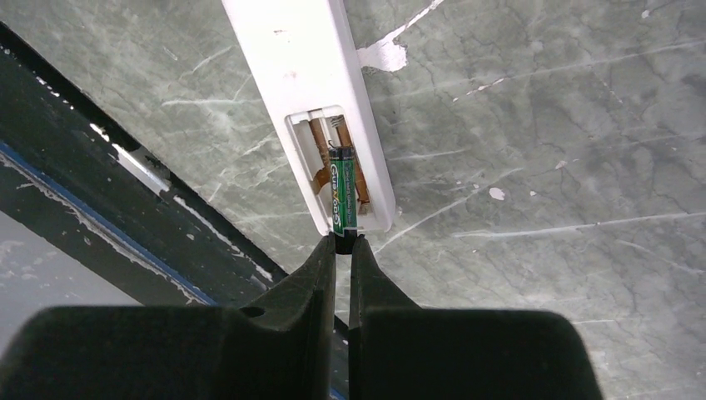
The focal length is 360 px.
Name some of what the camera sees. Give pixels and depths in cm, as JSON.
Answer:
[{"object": "green battery", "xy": [342, 196], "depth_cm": 13.8}]

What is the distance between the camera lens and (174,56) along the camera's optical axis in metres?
0.15

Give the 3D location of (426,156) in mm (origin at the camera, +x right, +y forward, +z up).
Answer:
(30, 161, 19)

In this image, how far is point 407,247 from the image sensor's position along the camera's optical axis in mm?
197

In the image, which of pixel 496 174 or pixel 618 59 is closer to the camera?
pixel 618 59

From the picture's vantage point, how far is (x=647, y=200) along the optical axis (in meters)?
0.16

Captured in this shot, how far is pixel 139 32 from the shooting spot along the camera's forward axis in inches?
5.85

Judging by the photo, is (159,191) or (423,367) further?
(159,191)

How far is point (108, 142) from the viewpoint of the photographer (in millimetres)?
186

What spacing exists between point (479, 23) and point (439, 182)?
0.07 metres

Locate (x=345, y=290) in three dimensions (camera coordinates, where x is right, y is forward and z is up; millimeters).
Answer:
(-4, 89, -23)

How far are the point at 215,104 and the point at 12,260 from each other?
236 mm

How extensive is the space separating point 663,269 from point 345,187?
16.5 cm

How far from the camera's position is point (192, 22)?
0.14 metres

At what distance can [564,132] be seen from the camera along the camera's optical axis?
144 millimetres

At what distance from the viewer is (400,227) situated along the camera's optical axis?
18.9cm

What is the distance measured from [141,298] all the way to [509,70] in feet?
0.94

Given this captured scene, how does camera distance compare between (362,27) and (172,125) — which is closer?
(362,27)
